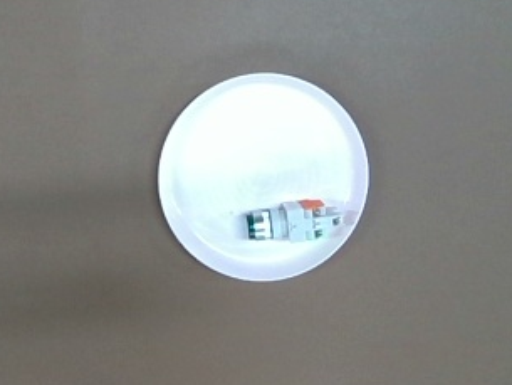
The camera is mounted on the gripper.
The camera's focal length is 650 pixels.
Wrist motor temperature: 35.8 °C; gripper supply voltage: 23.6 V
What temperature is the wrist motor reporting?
The wrist motor is reporting 35.8 °C.
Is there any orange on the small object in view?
Yes, the small object has an orange part.
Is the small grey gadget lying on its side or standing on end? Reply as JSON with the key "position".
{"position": "lying on its side"}
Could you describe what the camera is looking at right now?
A round white plate sits on a plain brownish-grey surface. Near its lower edge lies a small device that looks like an electrical switch or connector, with a grey body, an orange part and a shiny metallic and green end.
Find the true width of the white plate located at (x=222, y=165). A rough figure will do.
18 cm
